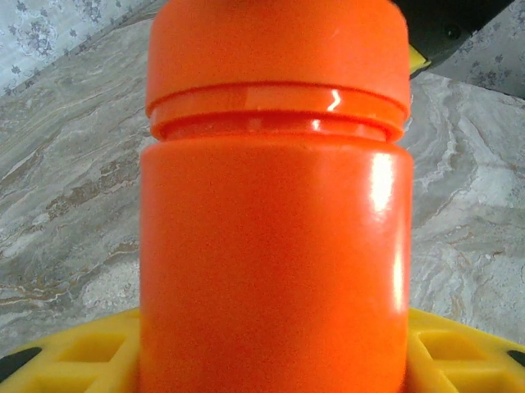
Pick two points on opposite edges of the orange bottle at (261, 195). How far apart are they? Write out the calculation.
True span ≈ 4.9 cm
Endpoints: (141, 195), (410, 197)
Span in pixels = √((410 - 141)² + (197 - 195)²) = 269 px
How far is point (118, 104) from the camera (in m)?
0.46
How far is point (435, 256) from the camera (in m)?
0.34
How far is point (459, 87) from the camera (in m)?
0.52
